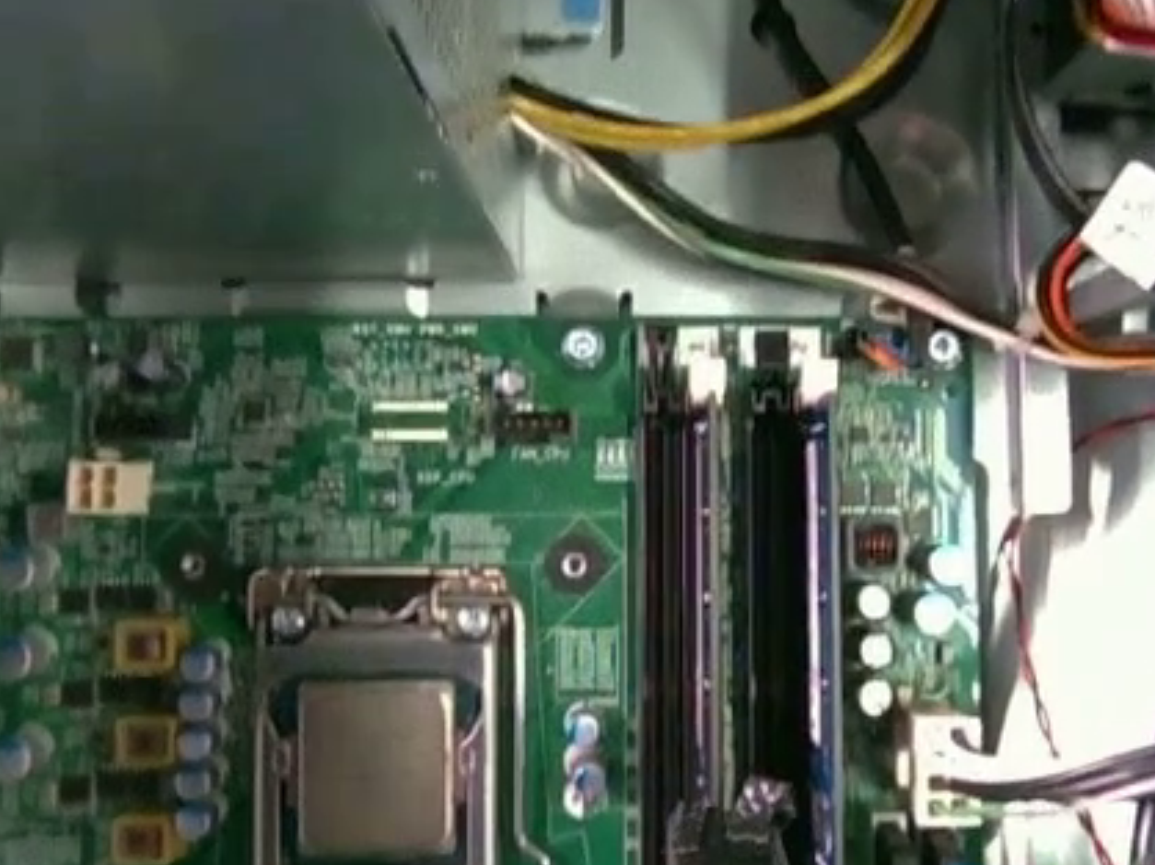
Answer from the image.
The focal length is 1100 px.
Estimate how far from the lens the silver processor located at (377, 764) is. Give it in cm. 20.7 cm
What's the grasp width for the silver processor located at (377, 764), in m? 0.030 m
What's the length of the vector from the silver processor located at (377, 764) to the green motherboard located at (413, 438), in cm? 6.3 cm
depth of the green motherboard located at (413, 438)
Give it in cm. 21.8 cm
